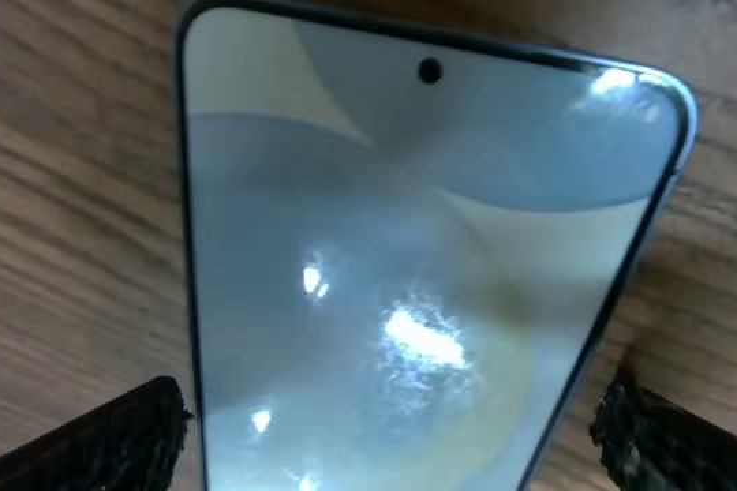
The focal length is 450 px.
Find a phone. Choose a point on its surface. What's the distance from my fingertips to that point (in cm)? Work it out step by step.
Where the fingertips would meet: pixel (396, 403), depth ~ 9.5 cm
Phone: pixel (429, 168), depth ~ 7.4 cm
Forward = object depth - fingertip depth = 7.4 - 9.5 = -2.1 cm
Right of the fingertips ~ 0.6 cm
Down from the fingertips ~ -4.7 cm
Total distance = sqrt(forward**2 + right**2 + down**2) = sqrt((-2.1)**2 + 0.6**2 + (-4.7)**2) = 5.2 cm
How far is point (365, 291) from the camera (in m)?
0.09
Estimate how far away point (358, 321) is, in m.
0.09
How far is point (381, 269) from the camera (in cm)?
8.3
